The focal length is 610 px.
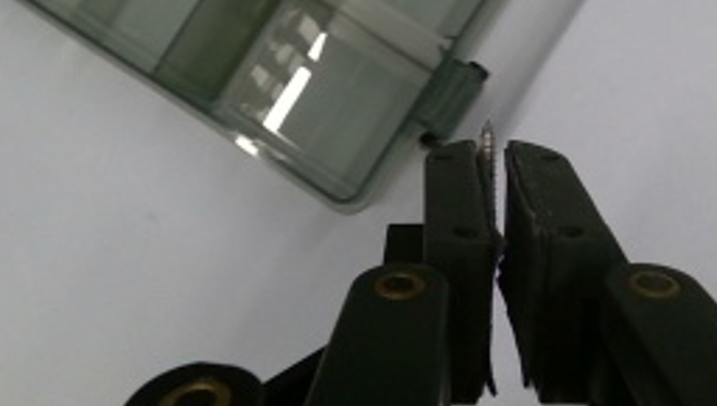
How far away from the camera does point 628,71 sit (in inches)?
7.11

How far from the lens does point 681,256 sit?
0.175 m

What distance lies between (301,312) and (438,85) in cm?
8.8

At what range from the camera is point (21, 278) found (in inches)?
8.78

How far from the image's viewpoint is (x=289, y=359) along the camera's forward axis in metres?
0.202

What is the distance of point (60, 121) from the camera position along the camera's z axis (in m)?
0.222

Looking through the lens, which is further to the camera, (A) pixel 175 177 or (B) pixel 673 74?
(A) pixel 175 177

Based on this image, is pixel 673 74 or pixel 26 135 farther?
pixel 26 135

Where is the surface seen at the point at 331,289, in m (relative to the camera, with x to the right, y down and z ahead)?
(-0.008, 0.028, 0.200)

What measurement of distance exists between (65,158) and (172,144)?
3.8 centimetres

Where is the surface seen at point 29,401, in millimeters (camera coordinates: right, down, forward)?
(-107, 66, 220)

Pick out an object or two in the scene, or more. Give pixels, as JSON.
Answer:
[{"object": "small screw", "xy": [488, 155]}]

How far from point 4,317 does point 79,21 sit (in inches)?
4.06

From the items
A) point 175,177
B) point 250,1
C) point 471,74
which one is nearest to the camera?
point 471,74

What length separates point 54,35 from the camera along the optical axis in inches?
8.79

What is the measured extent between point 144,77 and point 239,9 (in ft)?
0.114

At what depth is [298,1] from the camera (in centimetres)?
20.4

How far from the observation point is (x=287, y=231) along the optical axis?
0.667 ft
